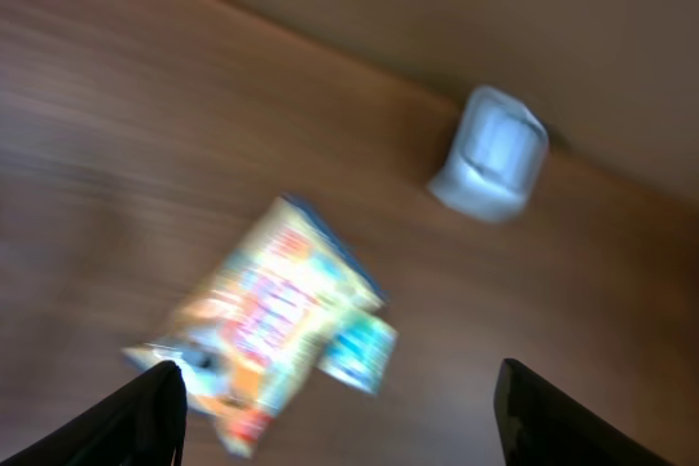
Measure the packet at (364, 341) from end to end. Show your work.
Actual size ≈ 7.5 cm
Endpoints: (346, 382), (375, 317)
Size in the image = sqrt((375 - 346)^2 + (382 - 317)^2) = 71 px
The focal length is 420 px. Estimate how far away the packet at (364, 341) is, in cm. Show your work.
Depth = focal length * actual size / size in the image = 420 * 7.5 / 71 = 44.4 cm
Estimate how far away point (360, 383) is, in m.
0.454
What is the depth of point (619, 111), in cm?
53.6
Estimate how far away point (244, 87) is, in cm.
48.2
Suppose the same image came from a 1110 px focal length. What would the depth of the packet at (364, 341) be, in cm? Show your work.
Depth = focal length * actual size / size in the image = 1110 * 7.5 / 71 = 117.3 cm
